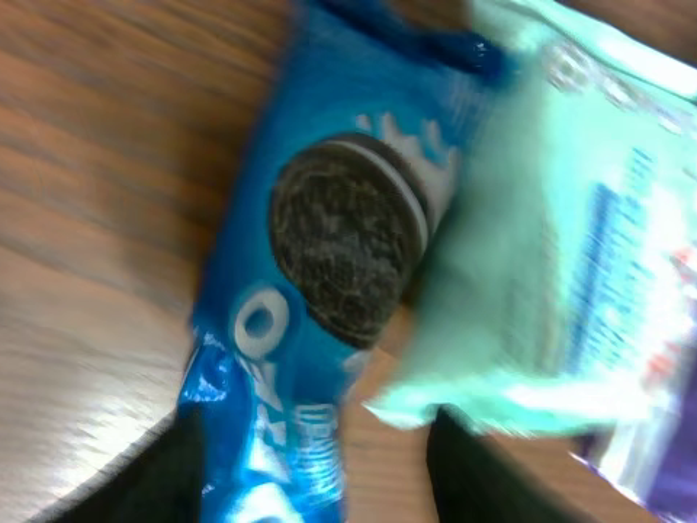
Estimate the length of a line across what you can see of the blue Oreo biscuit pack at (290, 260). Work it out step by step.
Real size ≈ 4.4 cm
Edge pixels: (220, 236), (398, 299)
Size in pixels = √((398 - 220)² + (299 - 236)²) = 189 px
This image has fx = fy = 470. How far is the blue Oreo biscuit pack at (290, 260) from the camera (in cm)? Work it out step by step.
Depth = focal length · real size / size in pixels = 470 · 4.4 / 189 = 10.9 cm
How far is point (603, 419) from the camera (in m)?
0.12
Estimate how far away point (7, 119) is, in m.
0.12
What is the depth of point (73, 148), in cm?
12.6
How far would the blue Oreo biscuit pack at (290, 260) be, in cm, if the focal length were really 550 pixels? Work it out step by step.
Depth = focal length · real size / size in pixels = 550 · 4.4 / 189 = 12.8 cm
